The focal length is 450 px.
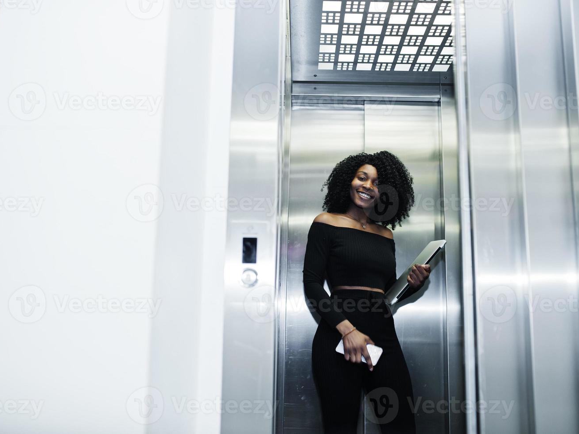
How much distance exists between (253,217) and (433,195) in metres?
1.82

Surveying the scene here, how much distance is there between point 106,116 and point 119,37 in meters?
0.24

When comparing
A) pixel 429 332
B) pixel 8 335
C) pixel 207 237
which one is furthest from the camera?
pixel 429 332

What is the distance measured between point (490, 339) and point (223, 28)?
4.77ft

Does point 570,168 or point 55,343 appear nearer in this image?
point 55,343

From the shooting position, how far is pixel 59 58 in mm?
1243

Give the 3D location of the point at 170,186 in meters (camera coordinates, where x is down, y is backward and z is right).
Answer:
(-0.09, -1.26, -0.34)

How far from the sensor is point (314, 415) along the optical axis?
2717 mm

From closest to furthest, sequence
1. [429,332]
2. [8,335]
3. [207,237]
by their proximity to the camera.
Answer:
[8,335]
[207,237]
[429,332]

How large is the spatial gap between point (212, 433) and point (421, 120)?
2.42m

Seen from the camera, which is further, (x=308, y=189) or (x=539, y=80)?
(x=308, y=189)

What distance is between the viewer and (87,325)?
3.71ft

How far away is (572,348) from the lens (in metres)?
1.52

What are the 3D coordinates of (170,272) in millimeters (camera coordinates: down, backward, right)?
(157, -1272, -338)

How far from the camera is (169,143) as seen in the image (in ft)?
4.14

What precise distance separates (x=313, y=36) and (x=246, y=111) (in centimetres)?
126

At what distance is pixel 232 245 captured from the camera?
1477 millimetres

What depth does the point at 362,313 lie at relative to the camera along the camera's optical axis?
2.09 metres

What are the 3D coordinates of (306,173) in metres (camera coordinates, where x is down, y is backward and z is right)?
(-0.29, -2.99, 0.12)

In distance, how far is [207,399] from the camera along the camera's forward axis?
142 centimetres

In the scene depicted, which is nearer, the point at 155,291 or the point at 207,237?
the point at 155,291

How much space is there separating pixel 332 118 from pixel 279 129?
1.52m

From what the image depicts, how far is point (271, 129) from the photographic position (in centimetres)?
157
